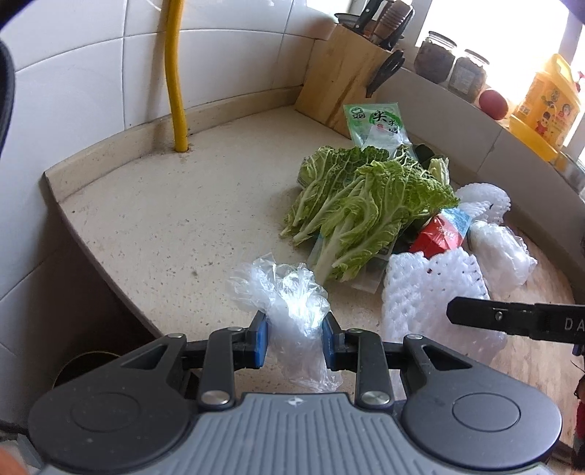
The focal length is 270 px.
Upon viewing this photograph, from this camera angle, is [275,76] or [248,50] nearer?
[248,50]

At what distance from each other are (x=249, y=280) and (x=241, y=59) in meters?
0.44

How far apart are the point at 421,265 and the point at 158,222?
25.0 cm

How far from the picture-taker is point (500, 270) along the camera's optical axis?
0.23m

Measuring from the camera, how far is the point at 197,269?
0.765ft

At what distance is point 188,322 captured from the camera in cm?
19.7

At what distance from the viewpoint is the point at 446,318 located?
16.4 cm

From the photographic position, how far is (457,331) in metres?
0.16

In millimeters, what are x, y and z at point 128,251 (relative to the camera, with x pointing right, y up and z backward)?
(-158, -1, -227)

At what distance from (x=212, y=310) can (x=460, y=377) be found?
18.7 cm

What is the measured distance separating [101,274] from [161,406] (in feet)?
0.76

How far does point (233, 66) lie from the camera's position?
39.2 centimetres

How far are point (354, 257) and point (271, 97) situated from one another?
18.05 inches

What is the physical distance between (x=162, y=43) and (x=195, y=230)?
0.27 metres

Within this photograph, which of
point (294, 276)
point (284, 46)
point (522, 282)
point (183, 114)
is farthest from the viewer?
point (284, 46)

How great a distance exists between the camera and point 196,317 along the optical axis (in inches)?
7.97

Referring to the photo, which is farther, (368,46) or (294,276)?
(368,46)

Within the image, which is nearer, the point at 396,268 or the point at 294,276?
the point at 294,276

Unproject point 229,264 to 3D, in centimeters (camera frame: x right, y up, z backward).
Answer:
(-5.8, -1.3, -24.4)

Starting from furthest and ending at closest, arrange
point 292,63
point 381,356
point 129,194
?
point 292,63, point 129,194, point 381,356

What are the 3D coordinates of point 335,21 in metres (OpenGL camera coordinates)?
(0.107, 0.585, -0.504)

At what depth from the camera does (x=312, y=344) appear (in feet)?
0.42

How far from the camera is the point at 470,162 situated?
48.9 cm
